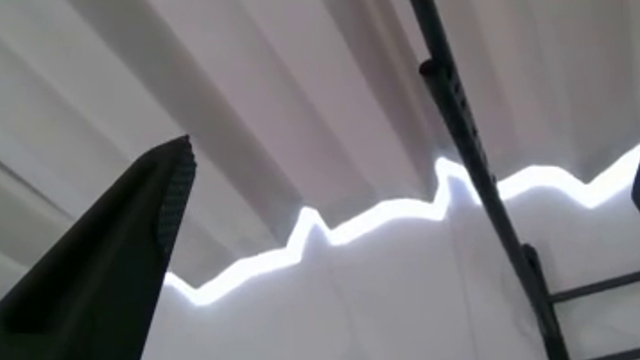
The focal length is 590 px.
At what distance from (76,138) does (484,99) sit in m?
0.83

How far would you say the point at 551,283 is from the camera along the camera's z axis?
3.741 ft

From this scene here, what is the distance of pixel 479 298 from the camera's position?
3.885 feet

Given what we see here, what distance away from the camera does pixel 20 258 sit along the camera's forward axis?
1.58 meters

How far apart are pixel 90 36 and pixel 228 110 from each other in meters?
0.29

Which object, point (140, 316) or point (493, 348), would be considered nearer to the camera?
point (140, 316)

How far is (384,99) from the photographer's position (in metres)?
1.17

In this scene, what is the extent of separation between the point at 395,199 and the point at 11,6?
845 millimetres

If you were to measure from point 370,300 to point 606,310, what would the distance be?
1.583ft

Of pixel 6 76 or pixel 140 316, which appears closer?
pixel 140 316

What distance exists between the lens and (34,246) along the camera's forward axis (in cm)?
154.4

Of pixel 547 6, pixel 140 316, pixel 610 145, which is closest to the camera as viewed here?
pixel 140 316

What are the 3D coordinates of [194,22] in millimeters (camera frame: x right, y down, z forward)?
(-220, -275, 1035)

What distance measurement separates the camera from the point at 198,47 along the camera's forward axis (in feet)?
3.53

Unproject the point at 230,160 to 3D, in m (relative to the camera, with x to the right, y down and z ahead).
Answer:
(-0.195, -0.043, 1.280)

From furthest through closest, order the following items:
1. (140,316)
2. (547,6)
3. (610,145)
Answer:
(610,145)
(547,6)
(140,316)

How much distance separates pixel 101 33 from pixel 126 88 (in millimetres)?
121

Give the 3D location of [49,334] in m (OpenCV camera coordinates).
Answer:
(-0.063, 0.036, 0.142)

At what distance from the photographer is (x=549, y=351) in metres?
1.03

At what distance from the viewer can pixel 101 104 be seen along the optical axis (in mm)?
1155

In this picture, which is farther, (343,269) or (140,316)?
(343,269)

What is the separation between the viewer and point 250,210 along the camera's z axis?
137.3cm

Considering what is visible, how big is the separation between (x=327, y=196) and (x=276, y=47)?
1.382ft
